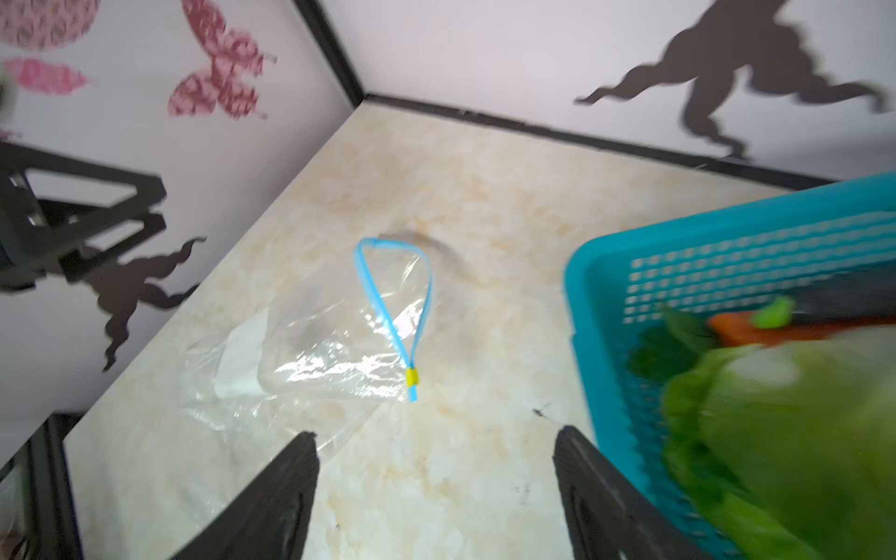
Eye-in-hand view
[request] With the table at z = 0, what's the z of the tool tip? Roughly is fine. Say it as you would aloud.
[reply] twenty-one centimetres
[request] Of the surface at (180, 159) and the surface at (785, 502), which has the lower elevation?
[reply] the surface at (785, 502)
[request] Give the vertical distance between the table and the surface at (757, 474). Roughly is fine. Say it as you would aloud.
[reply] eight centimetres
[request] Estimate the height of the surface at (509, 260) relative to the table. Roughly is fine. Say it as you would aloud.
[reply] zero centimetres
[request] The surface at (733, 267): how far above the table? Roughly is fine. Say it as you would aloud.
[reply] six centimetres
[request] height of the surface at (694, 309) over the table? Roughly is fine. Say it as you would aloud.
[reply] two centimetres
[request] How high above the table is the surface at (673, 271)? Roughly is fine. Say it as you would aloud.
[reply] seven centimetres
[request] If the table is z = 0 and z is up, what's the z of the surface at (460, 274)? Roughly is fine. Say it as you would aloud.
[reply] zero centimetres
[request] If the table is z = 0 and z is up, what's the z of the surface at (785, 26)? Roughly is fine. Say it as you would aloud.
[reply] ten centimetres
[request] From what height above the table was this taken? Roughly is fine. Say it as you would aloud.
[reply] thirty-one centimetres
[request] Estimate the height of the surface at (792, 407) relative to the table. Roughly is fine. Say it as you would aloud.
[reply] seven centimetres
